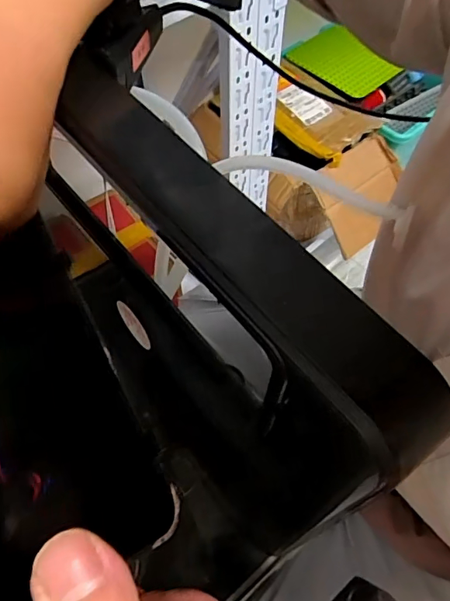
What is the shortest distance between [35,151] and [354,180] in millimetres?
987

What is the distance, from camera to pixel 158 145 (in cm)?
18.0

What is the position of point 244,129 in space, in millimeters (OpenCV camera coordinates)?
(31, -265, 727)

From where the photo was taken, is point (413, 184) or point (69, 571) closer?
point (69, 571)

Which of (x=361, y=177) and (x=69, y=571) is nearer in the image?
(x=69, y=571)

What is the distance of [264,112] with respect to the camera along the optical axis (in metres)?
0.736

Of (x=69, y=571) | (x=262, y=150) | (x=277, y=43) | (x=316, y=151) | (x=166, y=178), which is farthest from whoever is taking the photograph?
(x=316, y=151)

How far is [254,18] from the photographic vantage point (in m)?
0.593

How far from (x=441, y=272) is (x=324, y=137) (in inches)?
33.75

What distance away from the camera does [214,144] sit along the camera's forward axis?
1.176 metres

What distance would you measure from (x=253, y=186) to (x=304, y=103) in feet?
1.155

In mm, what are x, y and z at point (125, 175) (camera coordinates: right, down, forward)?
(-37, -46, 174)

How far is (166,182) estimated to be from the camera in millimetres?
173

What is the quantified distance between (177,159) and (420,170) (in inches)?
6.99

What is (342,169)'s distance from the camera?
1.060 meters

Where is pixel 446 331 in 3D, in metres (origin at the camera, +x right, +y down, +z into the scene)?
(0.128, 0.018, 0.271)

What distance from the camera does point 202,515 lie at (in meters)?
0.380

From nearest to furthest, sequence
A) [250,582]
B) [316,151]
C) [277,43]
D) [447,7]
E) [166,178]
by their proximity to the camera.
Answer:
1. [166,178]
2. [447,7]
3. [250,582]
4. [277,43]
5. [316,151]

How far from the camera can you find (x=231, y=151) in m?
0.747

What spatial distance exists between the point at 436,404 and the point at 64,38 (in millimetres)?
187

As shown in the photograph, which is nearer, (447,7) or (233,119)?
(447,7)

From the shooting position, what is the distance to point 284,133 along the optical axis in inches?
40.74

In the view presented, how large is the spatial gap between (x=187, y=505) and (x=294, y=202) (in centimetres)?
85.0
